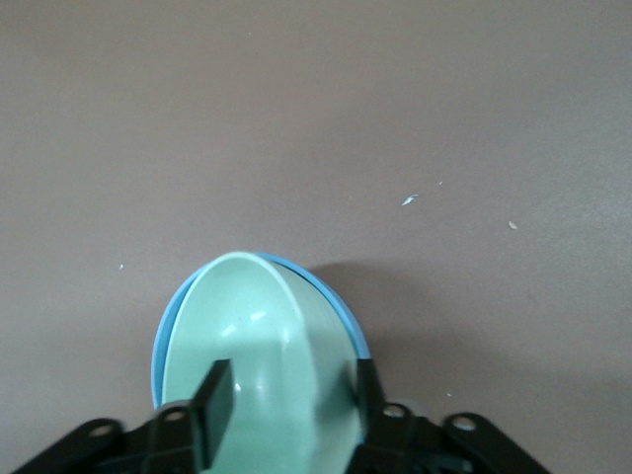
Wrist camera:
* **fingertip centering move for the green bowl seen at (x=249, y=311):** left 1.0 inches, up 0.7 inches
* **the green bowl distance to camera:** 7.7 inches
